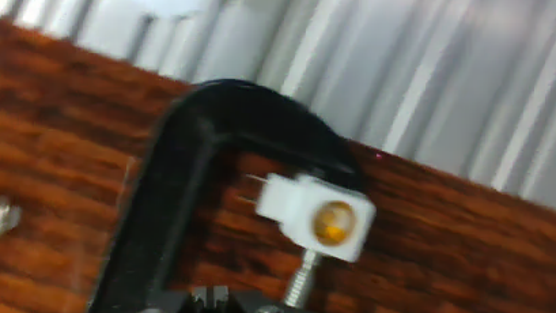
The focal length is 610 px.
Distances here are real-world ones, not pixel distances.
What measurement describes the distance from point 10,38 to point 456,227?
319mm

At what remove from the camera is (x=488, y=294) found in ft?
1.447

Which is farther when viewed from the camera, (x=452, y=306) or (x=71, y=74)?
(x=452, y=306)

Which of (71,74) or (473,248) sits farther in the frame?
(473,248)

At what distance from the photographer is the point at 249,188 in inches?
16.06

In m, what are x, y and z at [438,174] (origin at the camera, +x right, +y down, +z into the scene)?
(0.107, 0.012, 0.427)

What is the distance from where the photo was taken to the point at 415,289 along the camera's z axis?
433 millimetres

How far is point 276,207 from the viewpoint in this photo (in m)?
0.398

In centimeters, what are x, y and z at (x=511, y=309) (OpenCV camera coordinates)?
(15.9, 10.4, 44.4)

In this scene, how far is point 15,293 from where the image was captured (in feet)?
1.291

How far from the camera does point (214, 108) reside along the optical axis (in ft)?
1.268

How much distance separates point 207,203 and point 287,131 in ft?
0.235

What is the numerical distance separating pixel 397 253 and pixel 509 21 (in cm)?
17.3

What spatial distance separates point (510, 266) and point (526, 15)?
17.0cm

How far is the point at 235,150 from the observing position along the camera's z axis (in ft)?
1.320

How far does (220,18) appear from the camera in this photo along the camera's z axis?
0.395 m

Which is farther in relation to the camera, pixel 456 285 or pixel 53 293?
pixel 456 285

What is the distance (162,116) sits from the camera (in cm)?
38.5

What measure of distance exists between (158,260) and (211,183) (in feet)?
0.198

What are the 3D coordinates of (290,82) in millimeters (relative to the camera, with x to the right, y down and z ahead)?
(8, -49, 407)

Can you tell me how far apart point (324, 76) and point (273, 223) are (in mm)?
103
